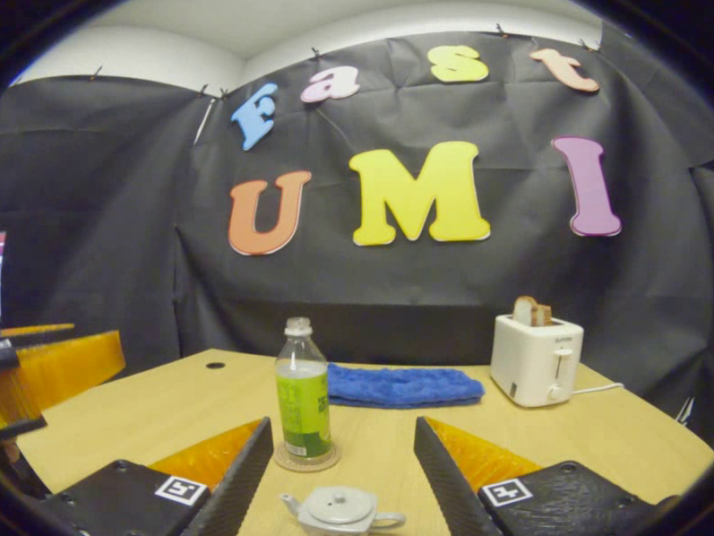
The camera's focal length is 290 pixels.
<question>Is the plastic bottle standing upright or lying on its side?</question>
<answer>Standing upright.</answer>
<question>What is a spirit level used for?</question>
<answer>A spirit level is used to check whether a surface is perfectly horizontal or vertical.</answer>
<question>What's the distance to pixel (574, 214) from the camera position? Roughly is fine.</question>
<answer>52 cm</answer>
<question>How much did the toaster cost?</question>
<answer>The photo can't show what the toaster cost, so I can't tell.</answer>
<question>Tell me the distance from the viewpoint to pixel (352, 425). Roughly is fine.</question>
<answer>38 cm</answer>
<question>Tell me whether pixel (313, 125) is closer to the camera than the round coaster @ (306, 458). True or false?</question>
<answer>False</answer>
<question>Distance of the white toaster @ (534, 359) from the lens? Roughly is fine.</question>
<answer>37 cm</answer>
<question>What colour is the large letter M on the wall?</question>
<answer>The large letter M is yellow.</answer>
